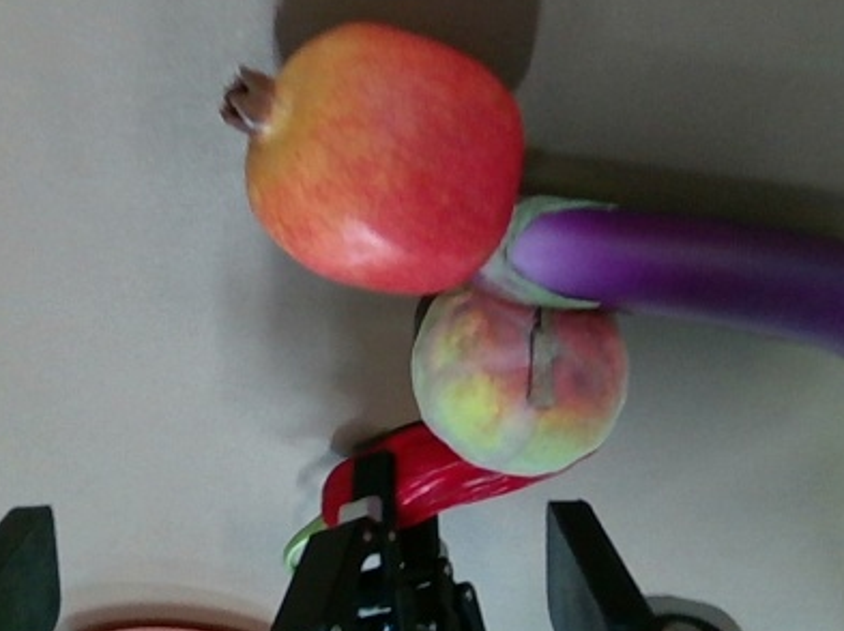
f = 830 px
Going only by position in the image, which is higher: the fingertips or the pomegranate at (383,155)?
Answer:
the pomegranate at (383,155)
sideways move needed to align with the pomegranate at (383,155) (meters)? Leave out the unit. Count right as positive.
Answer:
0.017
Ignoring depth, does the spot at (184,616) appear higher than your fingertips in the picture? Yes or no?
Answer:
no
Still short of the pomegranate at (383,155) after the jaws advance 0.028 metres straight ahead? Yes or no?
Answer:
yes
